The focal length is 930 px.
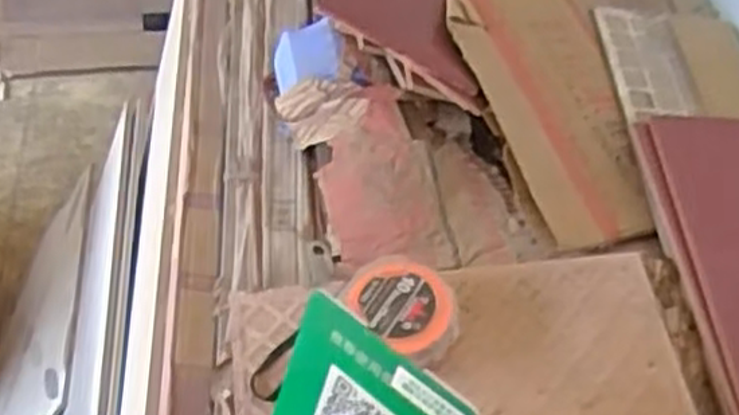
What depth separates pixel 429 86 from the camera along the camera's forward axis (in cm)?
74.8

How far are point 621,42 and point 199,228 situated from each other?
1.353 feet

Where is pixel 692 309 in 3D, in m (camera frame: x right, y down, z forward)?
(0.229, 0.074, 0.699)

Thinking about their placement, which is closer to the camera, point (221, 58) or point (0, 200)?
point (221, 58)

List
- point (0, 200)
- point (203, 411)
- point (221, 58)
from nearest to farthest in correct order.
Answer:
point (203, 411), point (221, 58), point (0, 200)

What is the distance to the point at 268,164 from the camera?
0.805m

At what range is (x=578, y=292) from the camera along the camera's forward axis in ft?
2.297

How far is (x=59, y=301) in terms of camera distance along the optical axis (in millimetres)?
1329

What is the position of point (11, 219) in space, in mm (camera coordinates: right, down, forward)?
(-710, 23, 1775)

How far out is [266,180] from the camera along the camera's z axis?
2.612 feet

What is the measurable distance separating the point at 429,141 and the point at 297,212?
12.4 cm

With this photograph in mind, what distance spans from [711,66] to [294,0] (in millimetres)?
400

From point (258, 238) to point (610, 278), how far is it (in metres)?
0.270

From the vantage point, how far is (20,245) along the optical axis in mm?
1746

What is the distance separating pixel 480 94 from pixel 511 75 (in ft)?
0.152

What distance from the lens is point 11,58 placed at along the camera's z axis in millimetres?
2170

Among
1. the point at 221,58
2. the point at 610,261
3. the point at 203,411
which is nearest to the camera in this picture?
the point at 203,411

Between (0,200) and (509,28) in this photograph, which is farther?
(0,200)

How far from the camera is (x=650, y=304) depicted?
692 mm

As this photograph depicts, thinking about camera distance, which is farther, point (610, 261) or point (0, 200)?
point (0, 200)

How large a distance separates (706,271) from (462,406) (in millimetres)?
310

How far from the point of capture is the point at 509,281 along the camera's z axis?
703 mm

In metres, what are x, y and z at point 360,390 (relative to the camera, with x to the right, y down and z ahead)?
(-0.006, 0.103, 0.522)
